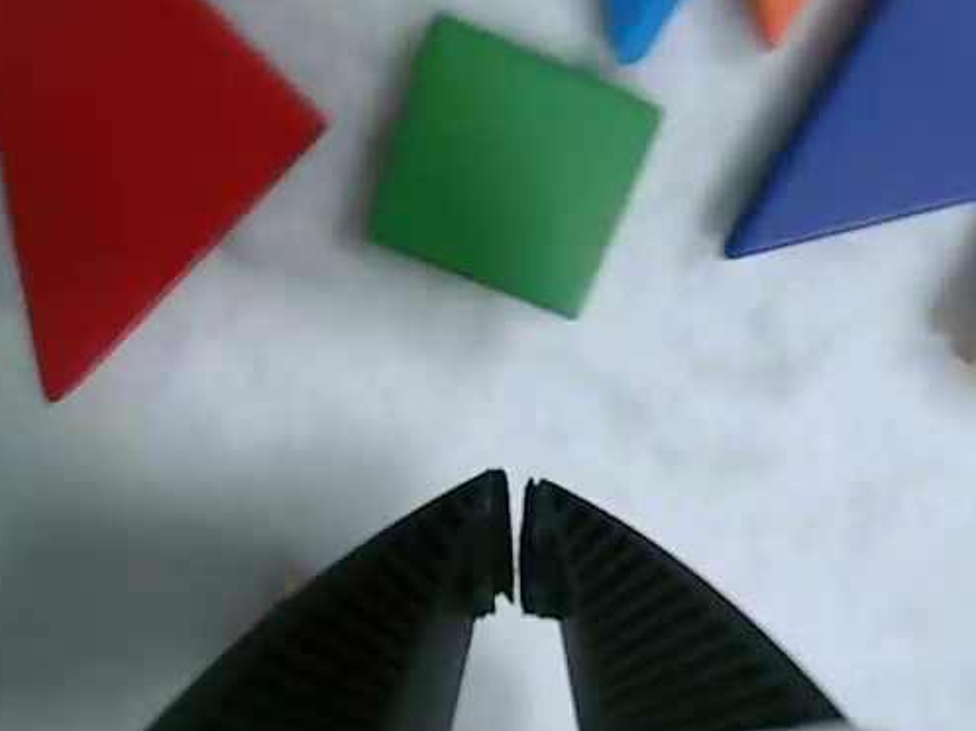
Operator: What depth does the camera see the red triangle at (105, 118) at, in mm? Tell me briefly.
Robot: The camera sees the red triangle at (105, 118) at a depth of 134 mm.
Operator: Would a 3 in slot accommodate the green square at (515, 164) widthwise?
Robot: Yes.
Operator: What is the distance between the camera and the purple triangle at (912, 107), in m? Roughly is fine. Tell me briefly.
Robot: From where the picture was taken, the purple triangle at (912, 107) is about 0.13 m away.
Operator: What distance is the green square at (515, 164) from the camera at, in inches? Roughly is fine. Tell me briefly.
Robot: The depth of the green square at (515, 164) is 5 in.
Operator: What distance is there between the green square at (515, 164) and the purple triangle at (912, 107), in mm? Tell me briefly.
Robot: From the green square at (515, 164) to the purple triangle at (912, 107) it is 59 mm.
